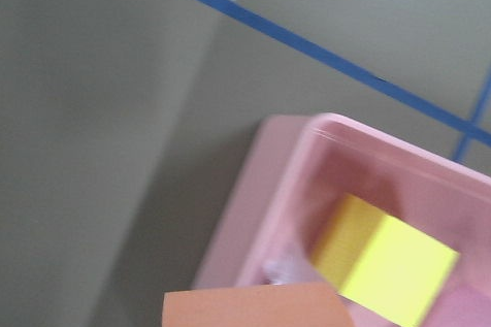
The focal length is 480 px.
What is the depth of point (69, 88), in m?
0.310
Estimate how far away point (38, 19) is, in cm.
30.3
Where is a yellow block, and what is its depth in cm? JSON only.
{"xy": [378, 260], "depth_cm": 31.1}
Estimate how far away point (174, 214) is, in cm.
33.0
